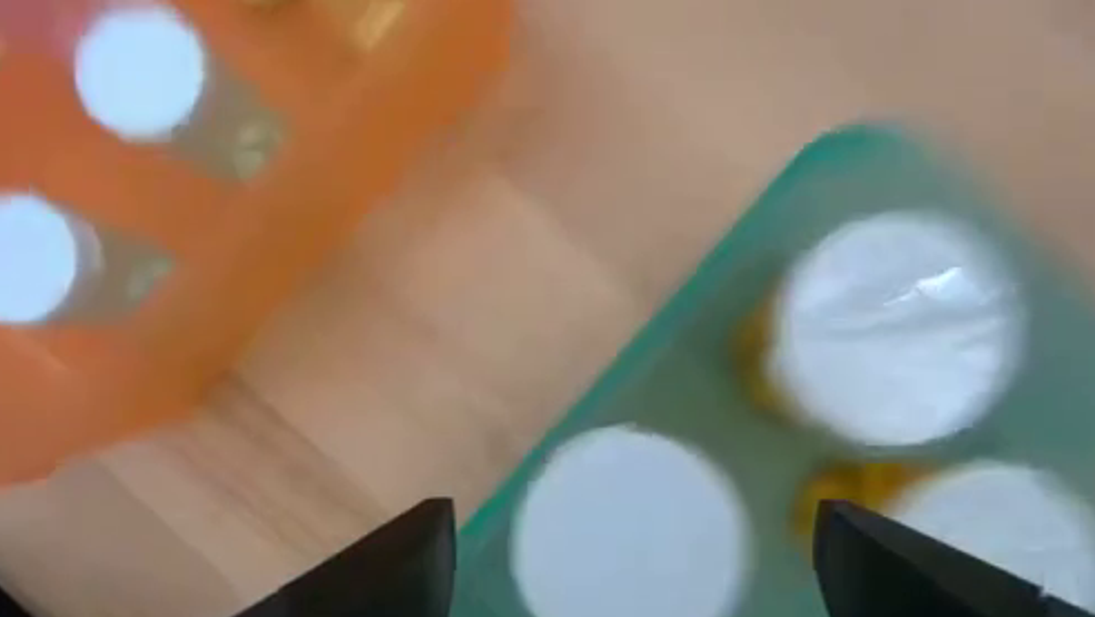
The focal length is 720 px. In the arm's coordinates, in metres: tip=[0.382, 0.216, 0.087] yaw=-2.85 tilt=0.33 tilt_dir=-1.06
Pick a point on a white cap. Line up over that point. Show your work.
White cap: pixel (633, 524)
Where the gripper would land: (645, 492)
Gap right in the picture ≈ -0.002 m
Gap up in the picture ≈ -0.006 m
Picture right, in the arm's axes = (cos(yaw), sin(yaw)) = (cos(-2.85), sin(-2.85)) = (-0.958, -0.287)
Picture up, in the arm's axes = (-sin(yaw), cos(yaw)) = (0.287, -0.958)
Move = gap right * picture right + gap up * picture up = -0.002 * (-0.958, -0.287) + (-0.006) * (0.287, -0.958) = (0.000, 0.006) m
Goal = tip + move = (0.382, 0.216) + (0.000, 0.006) = (0.382, 0.222) m
Length of the move = sqrt(0.000^2 + 0.006^2) = 0.006 m
Lined up to begin with (within 0.02 m)? 0.006 < 0.02, so yes
